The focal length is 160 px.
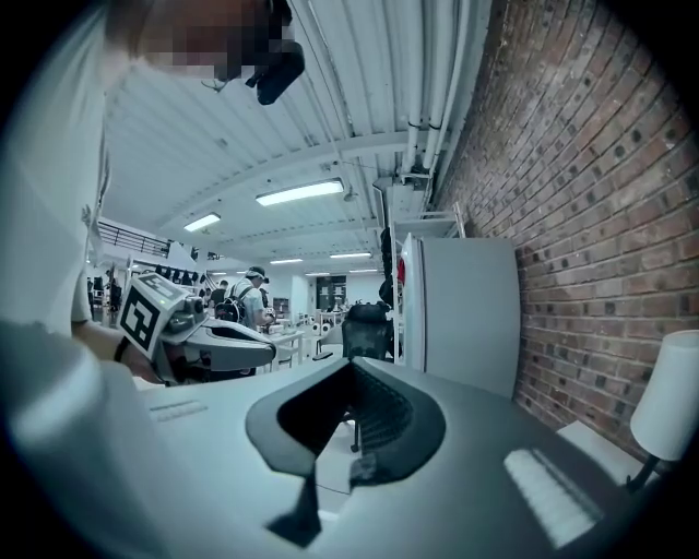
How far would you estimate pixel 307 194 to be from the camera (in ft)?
6.175

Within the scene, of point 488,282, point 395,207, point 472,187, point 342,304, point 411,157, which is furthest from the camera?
point 342,304

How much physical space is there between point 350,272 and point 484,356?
11.891ft

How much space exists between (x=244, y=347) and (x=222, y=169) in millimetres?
2724

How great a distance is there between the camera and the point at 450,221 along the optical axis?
1.209 meters

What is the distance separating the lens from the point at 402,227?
1389 millimetres

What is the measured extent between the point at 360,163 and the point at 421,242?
1.710 meters

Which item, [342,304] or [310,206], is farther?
[342,304]

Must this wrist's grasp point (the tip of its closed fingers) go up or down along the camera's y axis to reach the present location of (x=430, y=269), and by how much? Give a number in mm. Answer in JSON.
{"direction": "up", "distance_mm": 91}

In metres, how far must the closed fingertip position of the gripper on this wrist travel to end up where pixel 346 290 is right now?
3.992

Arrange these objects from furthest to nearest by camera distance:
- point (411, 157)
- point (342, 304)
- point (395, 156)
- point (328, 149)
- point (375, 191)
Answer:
point (342, 304)
point (375, 191)
point (395, 156)
point (328, 149)
point (411, 157)

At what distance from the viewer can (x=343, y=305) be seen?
405.3 cm

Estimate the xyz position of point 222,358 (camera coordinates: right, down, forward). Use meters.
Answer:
(-0.132, 0.083, 0.133)

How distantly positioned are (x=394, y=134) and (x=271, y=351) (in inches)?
78.15

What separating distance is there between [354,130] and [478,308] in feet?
6.167

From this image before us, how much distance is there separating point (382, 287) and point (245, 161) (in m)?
2.249

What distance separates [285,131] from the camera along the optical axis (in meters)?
1.304

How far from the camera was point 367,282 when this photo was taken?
4016mm

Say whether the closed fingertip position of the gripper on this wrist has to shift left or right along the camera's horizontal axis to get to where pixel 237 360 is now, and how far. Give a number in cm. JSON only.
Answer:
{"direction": "left", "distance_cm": 11.2}

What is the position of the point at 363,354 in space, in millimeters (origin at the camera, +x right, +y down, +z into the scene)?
(112, 746, 1518)

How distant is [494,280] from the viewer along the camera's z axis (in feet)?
2.001

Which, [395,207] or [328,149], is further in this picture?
[395,207]

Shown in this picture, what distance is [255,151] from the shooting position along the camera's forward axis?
149.6cm

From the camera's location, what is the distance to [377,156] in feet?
5.635

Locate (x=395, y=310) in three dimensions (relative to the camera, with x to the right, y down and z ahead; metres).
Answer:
(0.329, 0.244, 1.189)

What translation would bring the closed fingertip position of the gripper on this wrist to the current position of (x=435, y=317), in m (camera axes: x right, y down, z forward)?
(0.366, 0.117, 0.548)

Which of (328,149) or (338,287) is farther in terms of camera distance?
(338,287)
